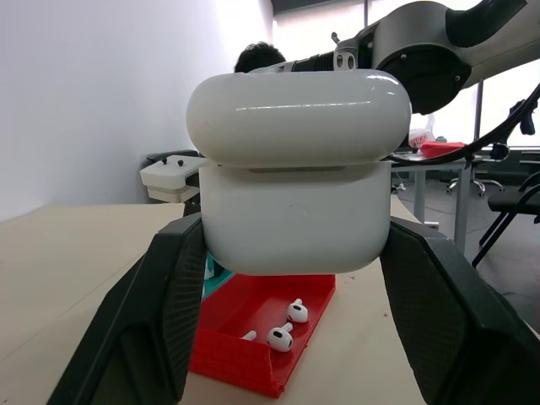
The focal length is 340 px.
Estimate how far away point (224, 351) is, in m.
0.24
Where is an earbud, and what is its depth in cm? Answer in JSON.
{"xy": [278, 337], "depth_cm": 27.1}
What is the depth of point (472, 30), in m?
0.23
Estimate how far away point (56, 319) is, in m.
0.33
